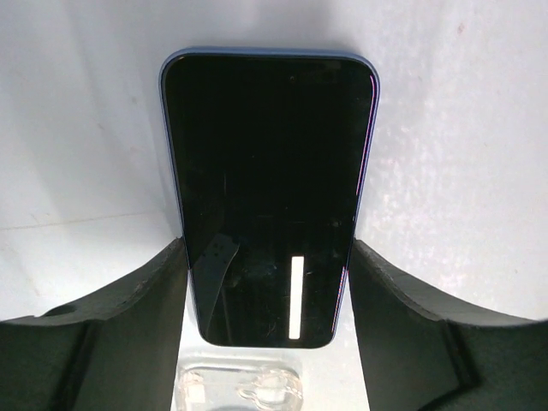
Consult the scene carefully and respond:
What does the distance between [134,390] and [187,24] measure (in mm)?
104

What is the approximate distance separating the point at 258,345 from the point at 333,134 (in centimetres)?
11.8

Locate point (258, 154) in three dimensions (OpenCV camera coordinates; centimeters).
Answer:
(-0.7, -1.9, 11.7)

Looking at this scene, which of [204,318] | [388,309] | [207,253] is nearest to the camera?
[388,309]

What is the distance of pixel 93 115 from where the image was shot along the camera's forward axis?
119mm

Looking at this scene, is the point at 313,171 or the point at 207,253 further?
the point at 207,253

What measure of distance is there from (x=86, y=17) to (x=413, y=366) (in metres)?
0.13

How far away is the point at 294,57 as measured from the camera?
0.10 meters

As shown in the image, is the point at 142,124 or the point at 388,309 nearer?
the point at 388,309

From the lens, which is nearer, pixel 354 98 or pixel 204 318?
pixel 354 98

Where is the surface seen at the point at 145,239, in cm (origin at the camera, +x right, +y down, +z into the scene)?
(-5.9, 1.4, 14.9)

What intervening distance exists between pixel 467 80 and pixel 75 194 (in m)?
0.15

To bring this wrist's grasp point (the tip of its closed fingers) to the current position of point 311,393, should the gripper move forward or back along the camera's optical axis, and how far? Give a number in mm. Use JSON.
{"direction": "forward", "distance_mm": 66}

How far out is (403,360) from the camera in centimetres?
8.1

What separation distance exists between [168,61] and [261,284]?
97 millimetres

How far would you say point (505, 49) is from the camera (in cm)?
10.8

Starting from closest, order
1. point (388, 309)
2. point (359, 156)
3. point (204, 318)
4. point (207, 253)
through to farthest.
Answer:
point (388, 309) < point (359, 156) < point (207, 253) < point (204, 318)

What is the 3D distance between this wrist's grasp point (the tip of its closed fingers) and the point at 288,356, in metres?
0.08

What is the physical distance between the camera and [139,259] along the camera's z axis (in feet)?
0.51

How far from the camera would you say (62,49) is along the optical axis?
0.351ft

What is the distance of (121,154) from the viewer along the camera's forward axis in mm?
127

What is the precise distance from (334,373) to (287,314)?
0.07 m

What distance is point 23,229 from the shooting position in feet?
0.48

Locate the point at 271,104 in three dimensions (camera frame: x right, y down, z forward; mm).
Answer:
(-2, -34, 109)

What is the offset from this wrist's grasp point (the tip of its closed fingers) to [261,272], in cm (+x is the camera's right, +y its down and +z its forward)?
(-0.5, 1.1, -0.2)

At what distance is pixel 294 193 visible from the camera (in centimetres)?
12.6

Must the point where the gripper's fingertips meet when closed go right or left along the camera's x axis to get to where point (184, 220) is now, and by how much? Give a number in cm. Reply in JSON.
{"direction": "left", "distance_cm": 3.5}
